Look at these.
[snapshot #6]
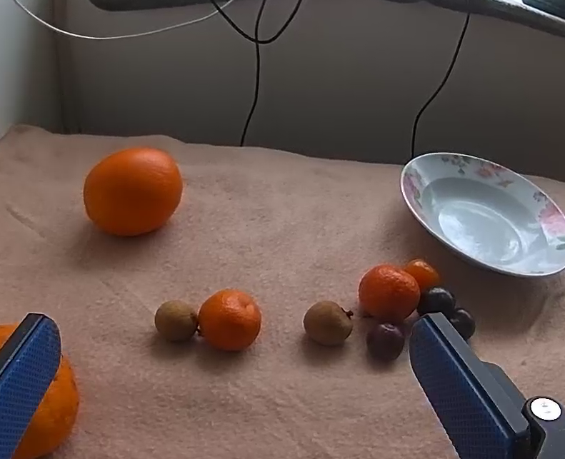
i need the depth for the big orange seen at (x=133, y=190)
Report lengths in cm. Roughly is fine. approx. 29 centimeters
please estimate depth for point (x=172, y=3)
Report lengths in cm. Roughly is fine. approx. 46 centimeters
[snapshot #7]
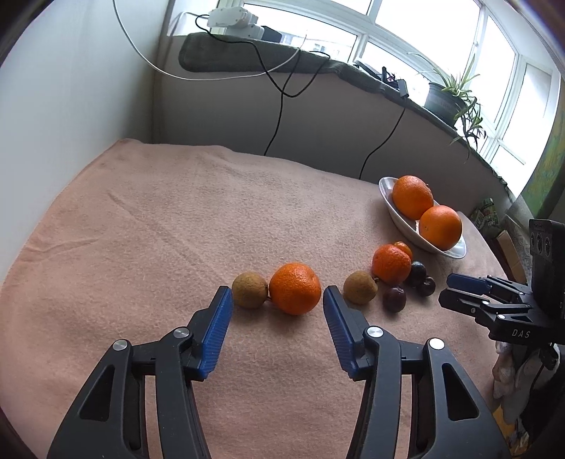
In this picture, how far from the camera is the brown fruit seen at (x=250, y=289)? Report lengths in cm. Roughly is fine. approx. 13 centimeters
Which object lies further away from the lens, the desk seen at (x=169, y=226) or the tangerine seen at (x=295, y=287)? the desk
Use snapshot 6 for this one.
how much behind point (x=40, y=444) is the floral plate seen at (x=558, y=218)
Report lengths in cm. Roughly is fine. approx. 21 centimeters
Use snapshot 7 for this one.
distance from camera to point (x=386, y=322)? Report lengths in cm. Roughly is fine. approx. 16 centimeters
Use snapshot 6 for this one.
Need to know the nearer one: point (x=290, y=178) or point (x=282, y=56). point (x=290, y=178)
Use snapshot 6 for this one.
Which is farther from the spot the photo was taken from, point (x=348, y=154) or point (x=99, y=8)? point (x=348, y=154)
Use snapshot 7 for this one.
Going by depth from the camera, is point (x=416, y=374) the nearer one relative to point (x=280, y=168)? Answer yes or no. yes
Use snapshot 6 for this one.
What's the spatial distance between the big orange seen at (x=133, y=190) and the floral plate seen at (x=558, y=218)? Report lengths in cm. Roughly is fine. approx. 38 centimeters
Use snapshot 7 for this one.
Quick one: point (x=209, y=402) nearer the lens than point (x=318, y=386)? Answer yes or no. yes
